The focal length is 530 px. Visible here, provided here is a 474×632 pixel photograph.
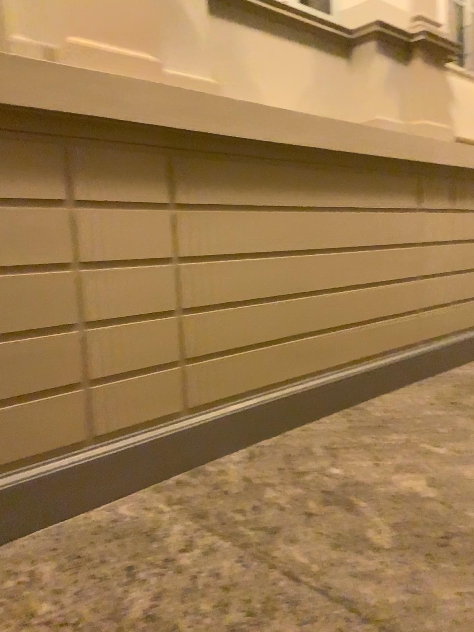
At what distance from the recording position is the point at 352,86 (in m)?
4.56

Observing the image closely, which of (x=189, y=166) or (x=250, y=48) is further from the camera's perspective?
(x=250, y=48)

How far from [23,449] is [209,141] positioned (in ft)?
6.51

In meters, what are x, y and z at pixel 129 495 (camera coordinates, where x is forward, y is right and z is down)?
(2.83, -0.57, 0.95)

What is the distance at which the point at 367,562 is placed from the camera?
7.00 ft

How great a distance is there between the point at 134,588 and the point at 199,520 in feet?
1.72

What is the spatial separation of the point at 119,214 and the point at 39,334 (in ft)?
2.47

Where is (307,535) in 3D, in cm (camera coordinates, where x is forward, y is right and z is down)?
(235, 31, 96)

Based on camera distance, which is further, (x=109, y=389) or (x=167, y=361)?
(x=167, y=361)

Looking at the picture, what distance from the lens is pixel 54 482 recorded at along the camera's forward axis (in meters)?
2.59

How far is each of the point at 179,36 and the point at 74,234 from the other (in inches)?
59.2

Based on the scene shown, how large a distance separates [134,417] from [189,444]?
0.41m

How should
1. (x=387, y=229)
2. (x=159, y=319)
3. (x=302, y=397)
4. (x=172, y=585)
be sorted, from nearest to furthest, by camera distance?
(x=172, y=585) → (x=159, y=319) → (x=302, y=397) → (x=387, y=229)

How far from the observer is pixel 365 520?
2455 millimetres

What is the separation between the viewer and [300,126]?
364 centimetres

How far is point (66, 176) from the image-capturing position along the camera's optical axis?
2.59m

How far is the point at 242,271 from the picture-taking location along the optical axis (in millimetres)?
3476

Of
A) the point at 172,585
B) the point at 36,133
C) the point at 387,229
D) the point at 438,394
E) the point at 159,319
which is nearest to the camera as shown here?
the point at 172,585

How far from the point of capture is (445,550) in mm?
2203

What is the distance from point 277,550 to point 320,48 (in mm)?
3891

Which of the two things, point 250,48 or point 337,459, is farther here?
point 250,48

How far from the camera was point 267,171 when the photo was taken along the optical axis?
11.7 feet

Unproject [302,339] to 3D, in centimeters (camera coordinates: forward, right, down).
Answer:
(395, 49, 17)
